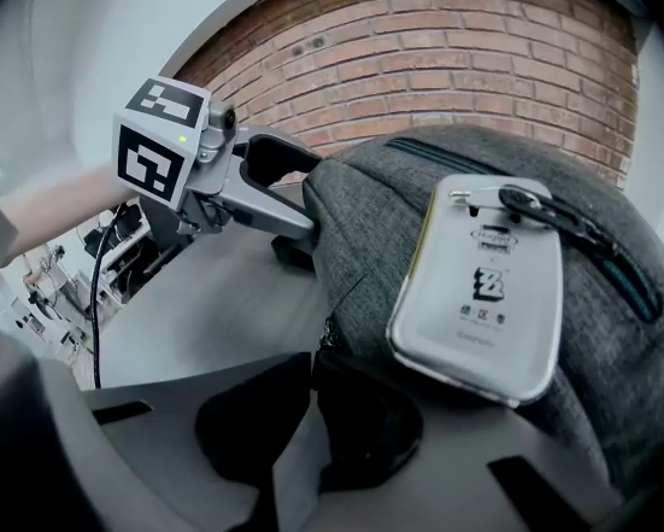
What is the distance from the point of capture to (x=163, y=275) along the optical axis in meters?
0.346

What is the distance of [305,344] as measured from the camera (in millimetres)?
169

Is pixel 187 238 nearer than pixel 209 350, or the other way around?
pixel 209 350

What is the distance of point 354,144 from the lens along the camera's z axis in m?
0.513

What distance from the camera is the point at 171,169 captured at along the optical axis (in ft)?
0.282

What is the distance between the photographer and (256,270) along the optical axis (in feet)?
0.909

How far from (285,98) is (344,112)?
0.696 feet

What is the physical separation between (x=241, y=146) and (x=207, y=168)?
0.050 m

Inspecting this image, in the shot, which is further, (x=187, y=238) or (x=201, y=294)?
(x=187, y=238)

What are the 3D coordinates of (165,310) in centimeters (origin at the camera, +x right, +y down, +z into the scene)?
(-29.4, 8.2, 24.5)

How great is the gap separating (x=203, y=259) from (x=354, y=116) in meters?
0.576

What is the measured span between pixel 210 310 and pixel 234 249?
6.43 inches

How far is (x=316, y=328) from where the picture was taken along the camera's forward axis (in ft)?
0.594

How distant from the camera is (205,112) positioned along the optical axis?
0.312 feet

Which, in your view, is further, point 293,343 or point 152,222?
point 152,222

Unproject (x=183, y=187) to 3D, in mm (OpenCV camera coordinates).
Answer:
(-104, -56, 99)

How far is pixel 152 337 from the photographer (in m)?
0.202

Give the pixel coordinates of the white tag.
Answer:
(477, 290)
